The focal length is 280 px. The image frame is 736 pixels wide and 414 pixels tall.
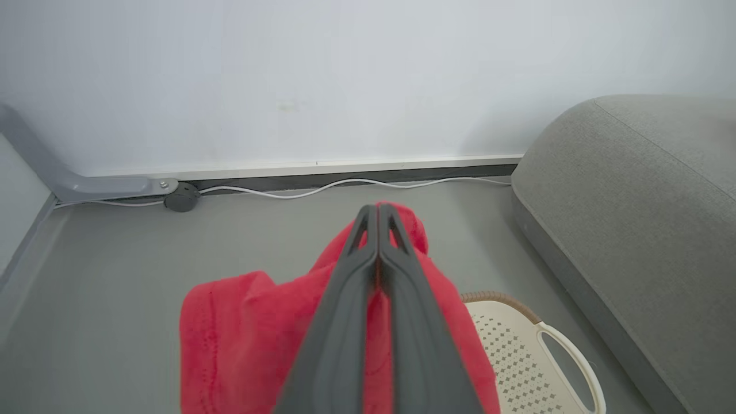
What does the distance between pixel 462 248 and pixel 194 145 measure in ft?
1.683

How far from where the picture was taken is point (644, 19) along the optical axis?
494mm

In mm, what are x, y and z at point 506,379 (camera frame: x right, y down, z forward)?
(185, 242, 366)

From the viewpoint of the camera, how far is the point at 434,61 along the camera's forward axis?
18.43 inches

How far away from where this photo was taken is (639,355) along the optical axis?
1.161 feet

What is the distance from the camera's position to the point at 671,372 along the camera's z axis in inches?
12.31

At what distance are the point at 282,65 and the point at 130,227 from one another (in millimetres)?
368

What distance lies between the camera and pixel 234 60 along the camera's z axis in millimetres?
388

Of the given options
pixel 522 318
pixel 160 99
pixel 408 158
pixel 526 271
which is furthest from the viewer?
pixel 408 158

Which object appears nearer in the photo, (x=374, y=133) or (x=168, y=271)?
(x=168, y=271)

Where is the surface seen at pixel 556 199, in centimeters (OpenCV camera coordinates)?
(30.6, 0.1, 45.1)

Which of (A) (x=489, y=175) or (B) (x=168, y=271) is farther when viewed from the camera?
(A) (x=489, y=175)

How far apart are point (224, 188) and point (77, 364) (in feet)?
1.038

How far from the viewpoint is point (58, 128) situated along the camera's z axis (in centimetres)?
38.0

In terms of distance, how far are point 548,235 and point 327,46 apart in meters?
0.465

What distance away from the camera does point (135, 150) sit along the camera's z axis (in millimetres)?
440

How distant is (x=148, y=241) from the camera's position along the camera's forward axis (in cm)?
44.6

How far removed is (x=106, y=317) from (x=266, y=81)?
1.302 ft

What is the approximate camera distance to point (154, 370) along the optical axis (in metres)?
0.336

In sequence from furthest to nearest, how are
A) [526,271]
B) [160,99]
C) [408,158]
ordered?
[408,158] > [526,271] > [160,99]

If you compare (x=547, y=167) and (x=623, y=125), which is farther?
(x=547, y=167)

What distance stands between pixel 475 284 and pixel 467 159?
294mm

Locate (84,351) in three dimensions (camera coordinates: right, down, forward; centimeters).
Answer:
(-35.8, 19.4, 33.2)
